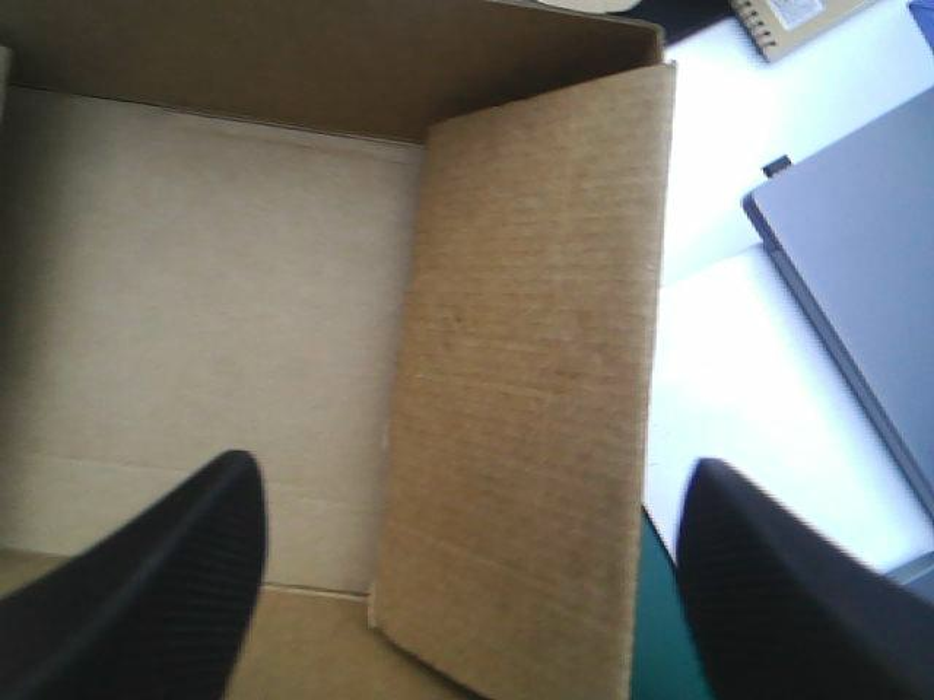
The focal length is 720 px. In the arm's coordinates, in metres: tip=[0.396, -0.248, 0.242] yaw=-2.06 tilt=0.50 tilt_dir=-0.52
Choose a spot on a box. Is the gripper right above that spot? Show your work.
Box: pixel (235, 175)
Spot straight below the gripper: (458, 453)
Error right in the image ≈ -0.095 m
Error up in the image ≈ 0.112 m
Image right, in the arm's axes = (cos(yaw), sin(yaw)) = (cos(-2.06), sin(-2.06)) = (-0.470, -0.883)
Image up, in the arm's axes = (-sin(yaw), cos(yaw)) = (0.883, -0.470)
Move = error right × image right + error up × image up = -0.095 × (-0.470, -0.883) + 0.112 × (0.883, -0.470) = (0.144, 0.031) m
Goal = tip + move = (0.396, -0.248) + (0.144, 0.031) = (0.540, -0.217) m
Length of the move = √(0.144² + 0.031²) = 0.147 m
Lined up (within 0.02 m)? 0.147 ≥ 0.02, so no
